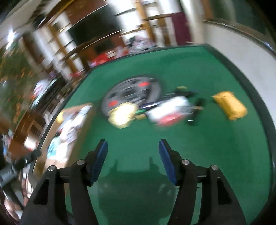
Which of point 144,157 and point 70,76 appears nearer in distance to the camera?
point 144,157

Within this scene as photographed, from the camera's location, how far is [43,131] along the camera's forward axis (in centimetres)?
190.3

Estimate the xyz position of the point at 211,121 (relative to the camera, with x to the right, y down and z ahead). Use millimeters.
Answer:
(174, 15, 186)

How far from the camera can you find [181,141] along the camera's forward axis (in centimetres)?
19.1

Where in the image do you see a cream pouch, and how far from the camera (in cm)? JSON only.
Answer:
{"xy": [122, 114], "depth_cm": 26.7}

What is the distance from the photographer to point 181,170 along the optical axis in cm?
6.7

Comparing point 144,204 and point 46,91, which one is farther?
point 46,91

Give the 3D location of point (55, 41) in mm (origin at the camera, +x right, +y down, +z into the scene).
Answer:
(-1955, -1863, 1676)

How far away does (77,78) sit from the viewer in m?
2.18

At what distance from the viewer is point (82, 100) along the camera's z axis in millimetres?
453

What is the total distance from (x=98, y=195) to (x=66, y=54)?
3028 mm

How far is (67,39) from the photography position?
1761 mm

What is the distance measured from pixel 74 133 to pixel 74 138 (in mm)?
22

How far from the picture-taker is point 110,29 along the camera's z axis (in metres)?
1.56

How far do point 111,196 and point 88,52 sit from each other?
8.729ft

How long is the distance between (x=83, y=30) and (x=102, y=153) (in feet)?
8.27

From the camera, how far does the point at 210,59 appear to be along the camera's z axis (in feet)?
1.08
